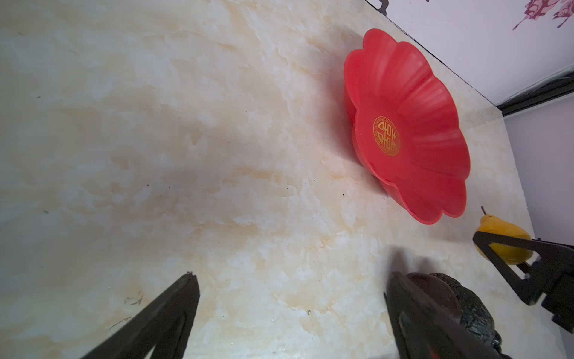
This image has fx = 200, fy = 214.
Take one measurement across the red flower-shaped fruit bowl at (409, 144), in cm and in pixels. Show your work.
Physical size ≈ 23.5 cm
Edges: (376, 29), (432, 223)
Apparent size = √((432 - 376)² + (223 - 29)²) = 202 px
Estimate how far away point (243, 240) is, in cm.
17.6
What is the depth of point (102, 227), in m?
0.135
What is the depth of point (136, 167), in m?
0.151
